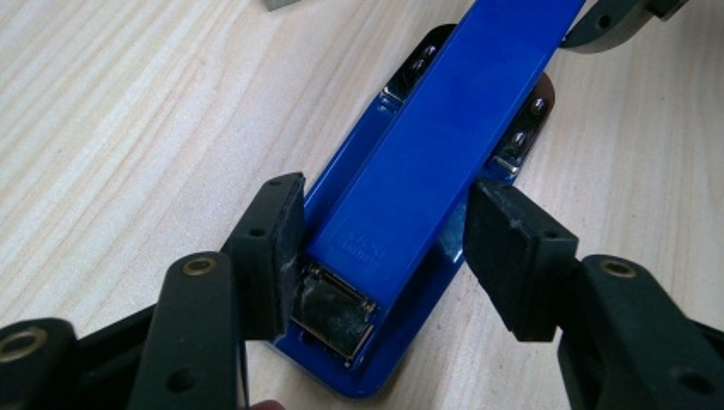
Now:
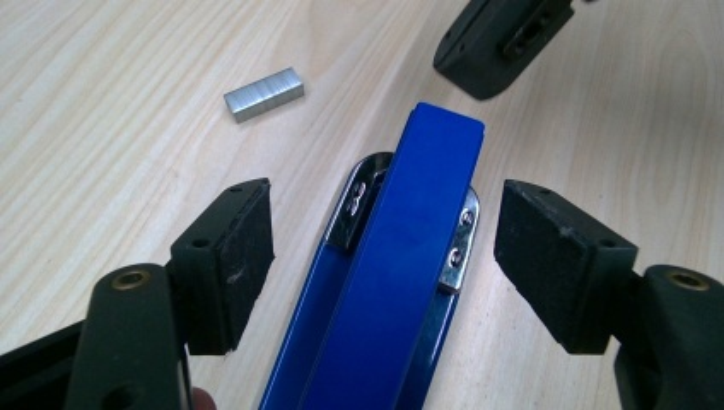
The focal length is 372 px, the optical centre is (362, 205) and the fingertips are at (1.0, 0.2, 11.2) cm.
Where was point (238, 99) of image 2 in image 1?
out of view
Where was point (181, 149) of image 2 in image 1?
[206, 36]
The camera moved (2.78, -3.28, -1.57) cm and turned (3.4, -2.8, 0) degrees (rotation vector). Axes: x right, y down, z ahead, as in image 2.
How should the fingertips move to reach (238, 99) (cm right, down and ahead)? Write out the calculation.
In image 1: out of view, so can't triangulate
Estimated depth ~ 17.1 cm
Right of the camera = (x - centre x) * depth / focal length = (238 - 362) * 17.1 / 372 = -5.7 cm
Down from the camera = (y - centre y) * depth / focal length = (99 - 205) * 17.1 / 372 = -4.9 cm
From the fingertips = (right, down, depth) - fingertips = (-5.7, -4.9, 17.1) - (1.0, 0.2, 11.2) = (-6.7, -5.1, 5.9) cm
Between the fingers? no
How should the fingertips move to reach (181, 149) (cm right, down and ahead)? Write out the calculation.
In image 1: (206, 36)
Lens distortion: small
With the camera's turn undone = (206, 36) rotated by (-3.4, 2.8, 0) degrees = (230, 65)
Parallax in y = 65 - 149 = -84 px
Pixels from centre = 65 - 205 = -140 px
Depth = (focal length * move down - pixels from centre * move ahead) / parallax = (372 * (-3.28) - (-140) * (-1.57)) / (-84) = (-1220.16 - 219.8) / (-84) = -1439.96 / (-84) = 17.1 cm
Right of the camera = (x - centre x) * depth / focal length = (181 - 362) * 17.1 / 372 = -8.3 cm
Down from the camera = (y - centre y) * depth / focal length = (149 - 205) * 17.1 / 372 = -2.6 cm
From the fingertips = (right, down, depth) - fingertips = (-8.3, -2.6, 17.1) - (1.0, 0.2, 11.2) = (-9.3, -2.8, 5.9) cm
Between the fingers? no
